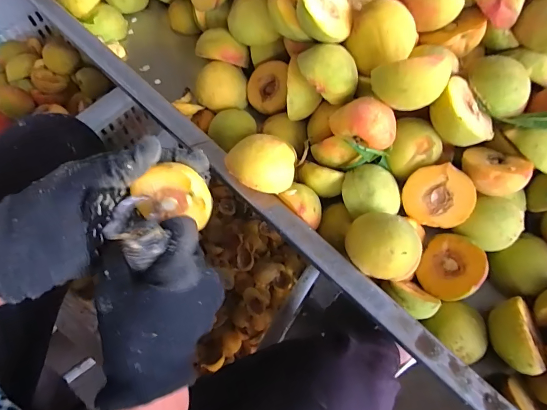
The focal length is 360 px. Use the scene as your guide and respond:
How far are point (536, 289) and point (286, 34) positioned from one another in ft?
1.12

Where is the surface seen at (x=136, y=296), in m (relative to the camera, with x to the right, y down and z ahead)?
(-0.091, 0.060, 0.241)

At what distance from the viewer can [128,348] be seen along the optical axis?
235 mm

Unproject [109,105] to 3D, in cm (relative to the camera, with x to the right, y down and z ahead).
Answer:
(-26.8, -16.3, 59.5)

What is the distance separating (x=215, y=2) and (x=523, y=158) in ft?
1.18

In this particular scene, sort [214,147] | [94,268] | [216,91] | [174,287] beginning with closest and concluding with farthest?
[174,287]
[94,268]
[214,147]
[216,91]

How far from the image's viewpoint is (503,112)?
0.34 metres

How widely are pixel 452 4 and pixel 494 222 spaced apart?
8.30 inches

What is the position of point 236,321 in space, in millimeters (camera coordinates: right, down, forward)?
(-59, 186, 579)

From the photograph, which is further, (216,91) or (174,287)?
(216,91)

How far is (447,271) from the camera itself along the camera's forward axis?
338 mm

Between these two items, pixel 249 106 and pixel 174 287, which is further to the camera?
pixel 249 106

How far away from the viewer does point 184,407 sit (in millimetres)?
266

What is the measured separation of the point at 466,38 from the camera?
368 mm

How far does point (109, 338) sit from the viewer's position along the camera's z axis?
23.7cm

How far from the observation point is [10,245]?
0.25 metres

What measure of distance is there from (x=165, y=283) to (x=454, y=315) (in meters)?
0.26

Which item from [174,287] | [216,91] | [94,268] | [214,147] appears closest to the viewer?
[174,287]

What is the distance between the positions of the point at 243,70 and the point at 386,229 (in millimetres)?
261

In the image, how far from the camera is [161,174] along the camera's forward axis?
0.29 metres

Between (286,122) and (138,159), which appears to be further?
(286,122)

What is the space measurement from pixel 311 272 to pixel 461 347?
0.21 metres

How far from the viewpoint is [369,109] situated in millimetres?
313
